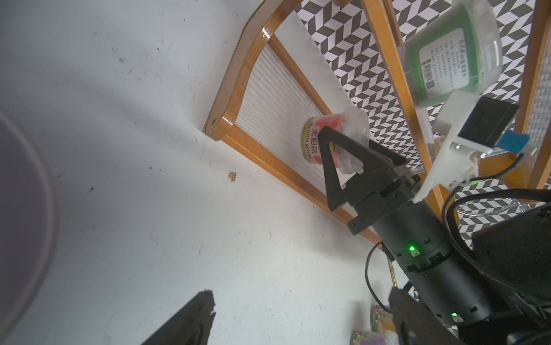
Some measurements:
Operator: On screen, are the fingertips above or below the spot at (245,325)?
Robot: Above
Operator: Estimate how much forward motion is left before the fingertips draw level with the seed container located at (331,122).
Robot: About 6.4 in
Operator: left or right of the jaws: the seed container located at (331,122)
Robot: Right
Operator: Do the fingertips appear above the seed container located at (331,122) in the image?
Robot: No
